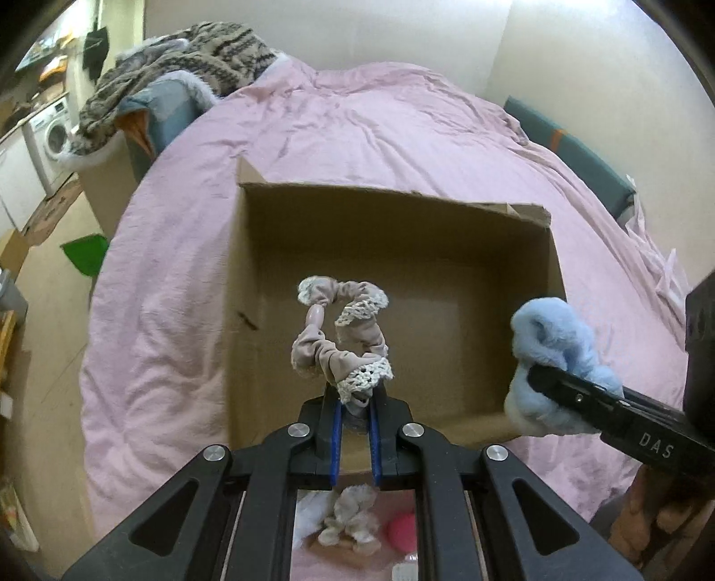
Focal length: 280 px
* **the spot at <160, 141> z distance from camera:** 32.1 centimeters.
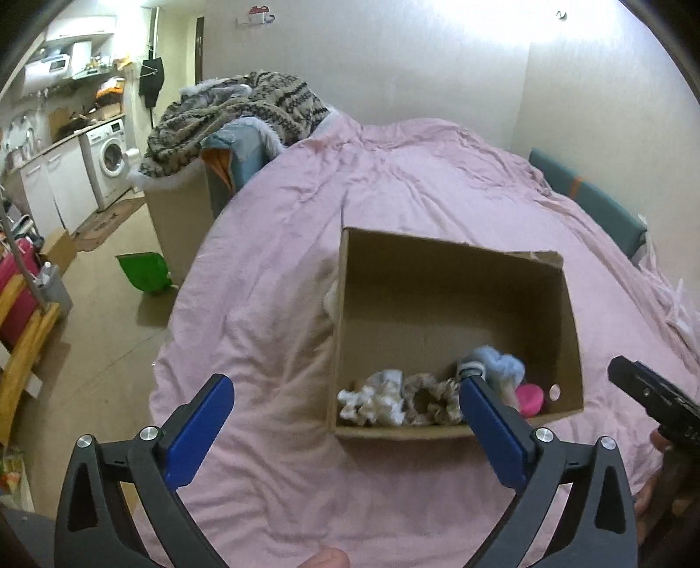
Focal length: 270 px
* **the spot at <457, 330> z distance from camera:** 32.4 centimeters.
